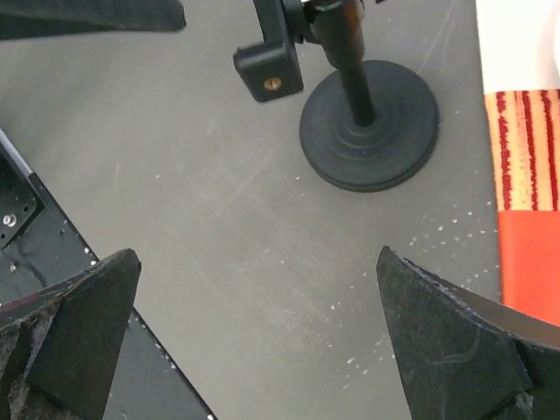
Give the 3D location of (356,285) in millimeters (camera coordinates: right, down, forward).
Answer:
(59, 60, 319)

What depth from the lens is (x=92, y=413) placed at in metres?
0.11

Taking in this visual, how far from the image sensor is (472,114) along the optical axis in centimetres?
31.7

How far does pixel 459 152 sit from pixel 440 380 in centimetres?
25.3

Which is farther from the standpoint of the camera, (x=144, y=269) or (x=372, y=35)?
(x=144, y=269)

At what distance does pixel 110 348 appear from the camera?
0.12 m

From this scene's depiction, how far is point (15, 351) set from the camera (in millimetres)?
75

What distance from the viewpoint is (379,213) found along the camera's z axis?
0.32m

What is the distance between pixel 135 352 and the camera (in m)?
0.36

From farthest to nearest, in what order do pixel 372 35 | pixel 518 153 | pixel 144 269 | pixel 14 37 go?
pixel 144 269 > pixel 372 35 > pixel 518 153 > pixel 14 37

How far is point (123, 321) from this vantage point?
132 mm

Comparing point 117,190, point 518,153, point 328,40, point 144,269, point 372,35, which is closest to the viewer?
point 328,40

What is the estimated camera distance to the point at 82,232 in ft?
1.34

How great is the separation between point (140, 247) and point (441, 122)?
0.29m

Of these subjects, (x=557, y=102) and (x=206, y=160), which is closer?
(x=557, y=102)

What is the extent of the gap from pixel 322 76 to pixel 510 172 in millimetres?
173

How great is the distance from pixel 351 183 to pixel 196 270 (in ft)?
0.52

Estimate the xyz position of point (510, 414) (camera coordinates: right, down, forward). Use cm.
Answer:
(4.1, 3.6, 7.2)

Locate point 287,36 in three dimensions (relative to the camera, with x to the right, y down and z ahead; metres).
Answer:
(0.003, -0.072, 0.165)

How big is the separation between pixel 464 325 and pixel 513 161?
24.8 cm

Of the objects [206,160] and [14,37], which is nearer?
[14,37]

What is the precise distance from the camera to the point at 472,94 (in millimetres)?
320

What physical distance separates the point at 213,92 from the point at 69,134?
178mm
